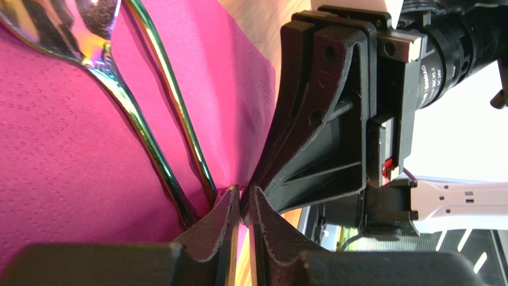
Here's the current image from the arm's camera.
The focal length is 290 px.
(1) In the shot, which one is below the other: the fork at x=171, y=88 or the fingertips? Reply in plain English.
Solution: The fingertips appear below the fork at x=171, y=88 in the shot.
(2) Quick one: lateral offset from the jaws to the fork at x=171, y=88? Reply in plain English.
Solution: The left-right offset of the fork at x=171, y=88 with respect to the end effector is 28 mm left.
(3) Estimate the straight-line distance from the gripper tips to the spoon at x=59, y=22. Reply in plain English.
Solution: The distance from the fingertips to the spoon at x=59, y=22 is 106 mm.
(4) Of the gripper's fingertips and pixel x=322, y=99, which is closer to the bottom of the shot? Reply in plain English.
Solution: The gripper's fingertips are nearer the bottom of the shot than pixel x=322, y=99.
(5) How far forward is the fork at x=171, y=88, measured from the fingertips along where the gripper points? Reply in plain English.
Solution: In the pointing direction, the distance still to close between the jaws and the fork at x=171, y=88 is 10 mm.
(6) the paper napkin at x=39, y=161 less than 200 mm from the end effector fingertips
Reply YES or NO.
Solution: YES
